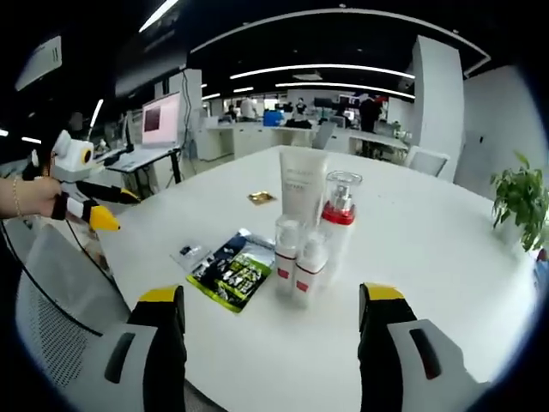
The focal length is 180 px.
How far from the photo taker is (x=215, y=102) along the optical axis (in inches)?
193.06

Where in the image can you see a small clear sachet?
(190, 254)

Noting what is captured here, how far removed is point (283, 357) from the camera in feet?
0.520

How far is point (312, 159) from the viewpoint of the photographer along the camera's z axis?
19.6cm

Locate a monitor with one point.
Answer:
(160, 118)

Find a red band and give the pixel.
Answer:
[340, 214]

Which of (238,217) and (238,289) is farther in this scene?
(238,217)

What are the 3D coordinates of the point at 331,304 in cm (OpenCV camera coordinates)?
(8.5, 13.8, 22.2)

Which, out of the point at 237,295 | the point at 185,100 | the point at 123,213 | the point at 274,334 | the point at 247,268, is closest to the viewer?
the point at 274,334

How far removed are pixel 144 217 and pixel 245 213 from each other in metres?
0.305

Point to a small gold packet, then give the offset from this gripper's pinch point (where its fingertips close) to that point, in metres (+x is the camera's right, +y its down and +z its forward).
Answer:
(262, 198), offset (-0.038, -0.079, 0.385)

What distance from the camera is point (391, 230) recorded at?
14.16 inches

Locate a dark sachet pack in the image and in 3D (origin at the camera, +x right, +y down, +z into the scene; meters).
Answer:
[230, 268], at (-0.068, 0.101, 0.285)

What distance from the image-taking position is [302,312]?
214 millimetres

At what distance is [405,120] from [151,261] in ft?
17.208

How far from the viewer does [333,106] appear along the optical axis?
13.909ft

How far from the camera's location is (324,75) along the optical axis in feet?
13.773

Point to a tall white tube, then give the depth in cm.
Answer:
[302,184], 21.2 cm

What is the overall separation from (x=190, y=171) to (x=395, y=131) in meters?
4.160

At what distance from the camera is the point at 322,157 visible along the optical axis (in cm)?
19.2

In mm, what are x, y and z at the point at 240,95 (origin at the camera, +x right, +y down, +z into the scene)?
(-976, -3524, 4929)

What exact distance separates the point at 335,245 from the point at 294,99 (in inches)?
220.51

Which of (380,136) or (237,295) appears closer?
(237,295)
